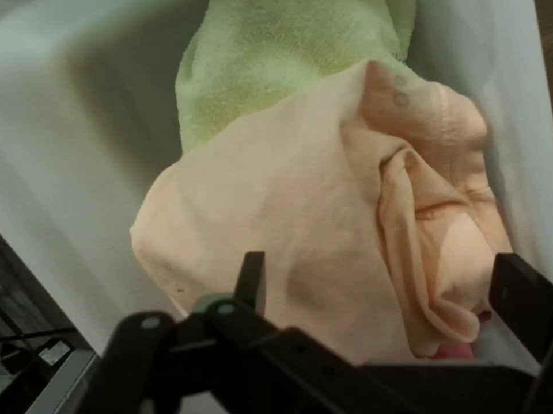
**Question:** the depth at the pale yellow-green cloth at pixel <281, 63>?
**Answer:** 19.7 cm

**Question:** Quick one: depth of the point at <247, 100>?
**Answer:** 20.7 cm

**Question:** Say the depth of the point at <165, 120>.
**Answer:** 29.5 cm

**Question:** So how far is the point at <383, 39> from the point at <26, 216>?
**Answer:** 21.0 cm

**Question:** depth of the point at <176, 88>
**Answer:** 22.5 cm

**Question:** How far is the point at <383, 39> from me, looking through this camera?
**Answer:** 19.9 cm

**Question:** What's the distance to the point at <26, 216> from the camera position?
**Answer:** 23.9 cm

